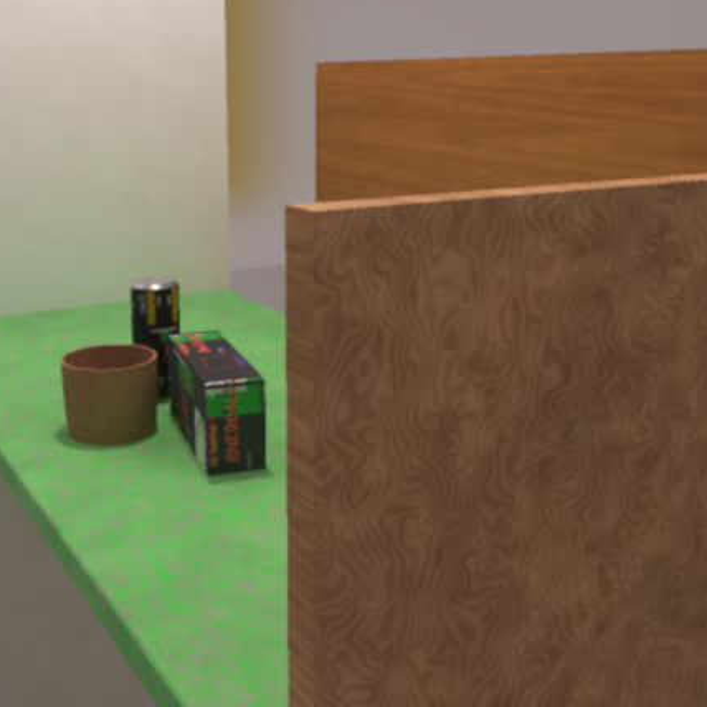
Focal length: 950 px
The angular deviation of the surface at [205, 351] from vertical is 90°.
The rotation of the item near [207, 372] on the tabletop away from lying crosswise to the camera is 68°.
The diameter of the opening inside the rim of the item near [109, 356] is 89 mm.
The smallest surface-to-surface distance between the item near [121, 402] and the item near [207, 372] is 18 mm.
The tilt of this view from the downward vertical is 74°.
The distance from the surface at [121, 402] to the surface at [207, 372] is 107 mm.
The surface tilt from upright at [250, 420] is 0°.
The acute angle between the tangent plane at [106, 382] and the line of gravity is 1°.
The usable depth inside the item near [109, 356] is 72 mm.
